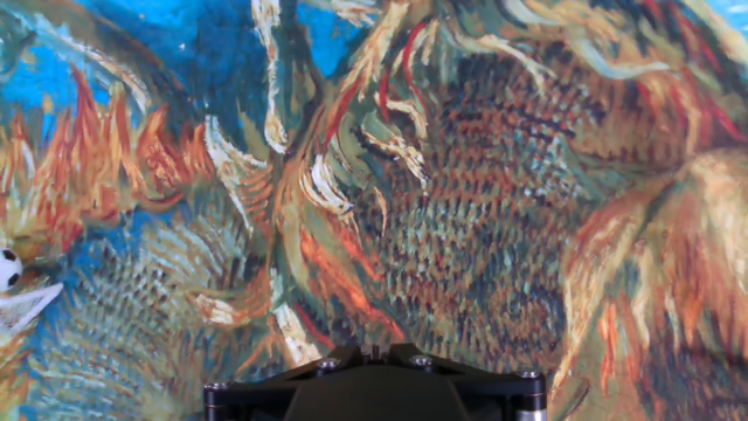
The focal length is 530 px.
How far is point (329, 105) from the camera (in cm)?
37.3
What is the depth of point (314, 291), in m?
0.387
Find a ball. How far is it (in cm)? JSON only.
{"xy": [12, 267], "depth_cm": 38.2}
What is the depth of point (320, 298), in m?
0.387
